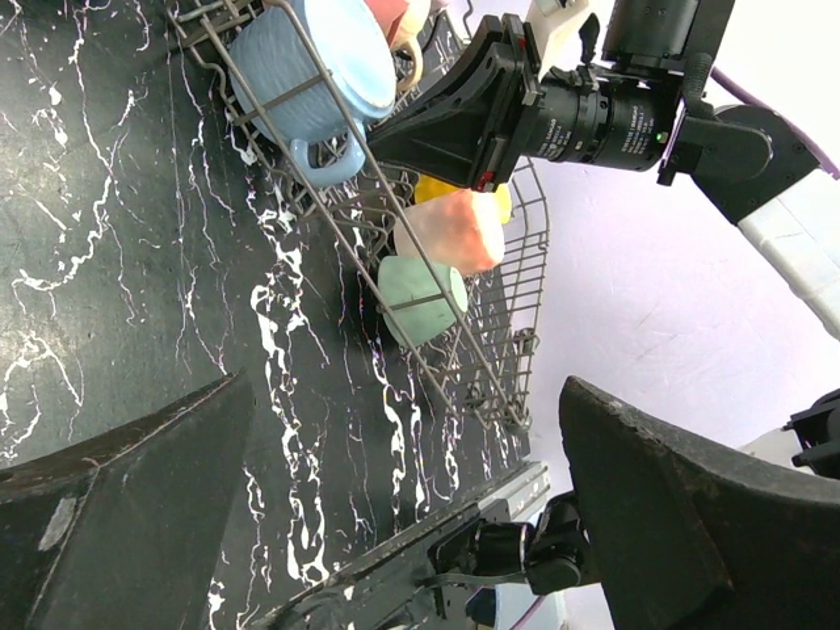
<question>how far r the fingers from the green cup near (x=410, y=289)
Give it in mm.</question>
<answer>303 mm</answer>
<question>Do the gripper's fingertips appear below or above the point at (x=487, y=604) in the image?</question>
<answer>above</answer>
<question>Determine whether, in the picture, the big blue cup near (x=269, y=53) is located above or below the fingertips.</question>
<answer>above</answer>
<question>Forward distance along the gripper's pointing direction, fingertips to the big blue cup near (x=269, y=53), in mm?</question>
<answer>275 mm</answer>
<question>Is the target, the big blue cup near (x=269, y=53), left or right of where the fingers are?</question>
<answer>left</answer>
